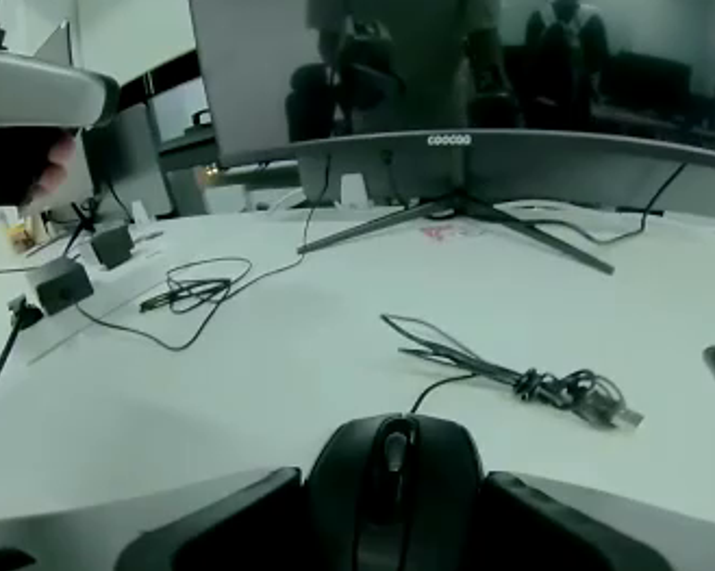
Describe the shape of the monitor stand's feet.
They are two long, thin legs that spread out in a wide V.
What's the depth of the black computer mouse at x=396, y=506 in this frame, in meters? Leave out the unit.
0.087
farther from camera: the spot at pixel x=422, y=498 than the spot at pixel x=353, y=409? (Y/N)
N
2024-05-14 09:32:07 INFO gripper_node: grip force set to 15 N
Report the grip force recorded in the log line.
The grip force was set to 15 N.
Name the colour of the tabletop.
White, with a greenish tint.
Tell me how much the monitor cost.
Can't tell from the photo.
